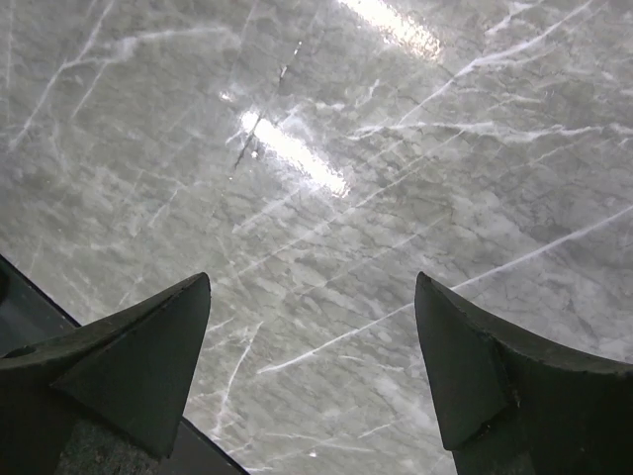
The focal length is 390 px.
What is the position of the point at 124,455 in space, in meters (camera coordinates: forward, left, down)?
(0.088, 0.046, 0.050)

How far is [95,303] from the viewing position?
362 mm

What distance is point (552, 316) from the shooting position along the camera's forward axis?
225 millimetres

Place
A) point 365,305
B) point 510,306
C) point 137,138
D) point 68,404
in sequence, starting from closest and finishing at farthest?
point 68,404 → point 510,306 → point 365,305 → point 137,138

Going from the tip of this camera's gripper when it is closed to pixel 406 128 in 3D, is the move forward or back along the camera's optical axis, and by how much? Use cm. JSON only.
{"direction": "forward", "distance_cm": 7.4}

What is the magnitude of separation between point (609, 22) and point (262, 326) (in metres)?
0.275

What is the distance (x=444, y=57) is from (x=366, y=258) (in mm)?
126

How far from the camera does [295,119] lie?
24.4cm

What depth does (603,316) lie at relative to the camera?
0.707 ft

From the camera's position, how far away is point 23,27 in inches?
11.76

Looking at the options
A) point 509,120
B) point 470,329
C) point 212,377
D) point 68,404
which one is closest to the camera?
point 68,404

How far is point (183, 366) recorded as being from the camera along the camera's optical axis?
0.122 metres

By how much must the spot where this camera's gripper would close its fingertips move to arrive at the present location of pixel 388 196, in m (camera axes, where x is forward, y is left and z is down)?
(0.089, -0.044, -0.042)

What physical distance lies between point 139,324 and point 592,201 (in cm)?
21.8

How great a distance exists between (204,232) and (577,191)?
0.797 ft

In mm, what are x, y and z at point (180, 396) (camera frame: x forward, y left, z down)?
(120, 45, 50)

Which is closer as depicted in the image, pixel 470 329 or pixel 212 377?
pixel 470 329

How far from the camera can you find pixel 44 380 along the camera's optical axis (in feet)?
0.206

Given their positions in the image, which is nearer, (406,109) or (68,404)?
(68,404)

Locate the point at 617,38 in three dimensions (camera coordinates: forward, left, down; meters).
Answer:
(0.180, -0.137, -0.092)

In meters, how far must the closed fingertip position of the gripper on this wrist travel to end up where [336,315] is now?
0.132

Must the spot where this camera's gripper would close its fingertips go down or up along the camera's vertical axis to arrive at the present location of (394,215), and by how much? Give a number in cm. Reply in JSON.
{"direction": "up", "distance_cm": 3.1}

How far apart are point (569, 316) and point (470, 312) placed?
0.157 meters

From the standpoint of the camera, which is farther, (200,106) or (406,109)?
(200,106)

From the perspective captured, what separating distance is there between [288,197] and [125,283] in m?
0.183

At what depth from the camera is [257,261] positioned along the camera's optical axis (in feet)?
0.935

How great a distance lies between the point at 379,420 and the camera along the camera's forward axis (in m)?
0.288
